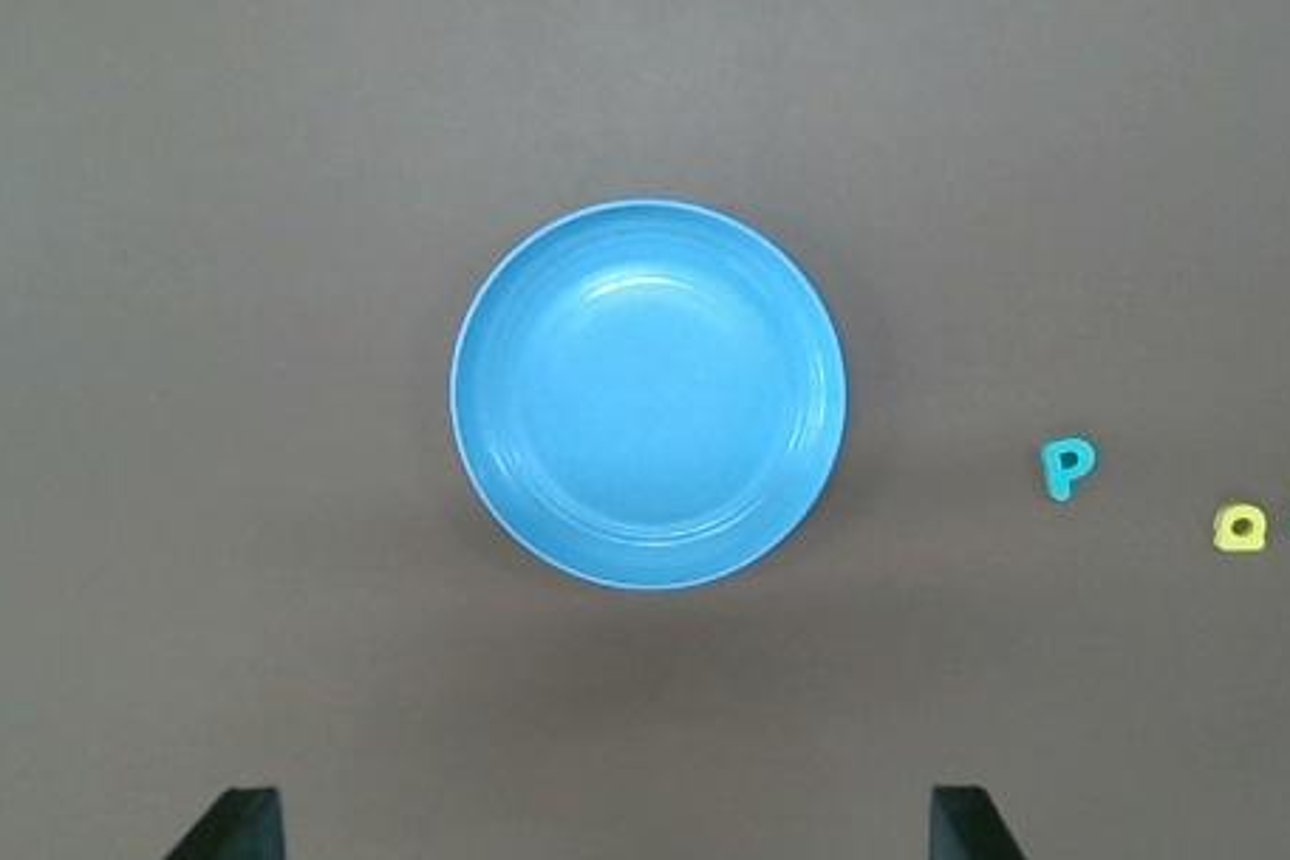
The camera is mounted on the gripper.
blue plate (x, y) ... [652, 391]
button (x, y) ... Not in frame
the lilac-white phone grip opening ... Not in view
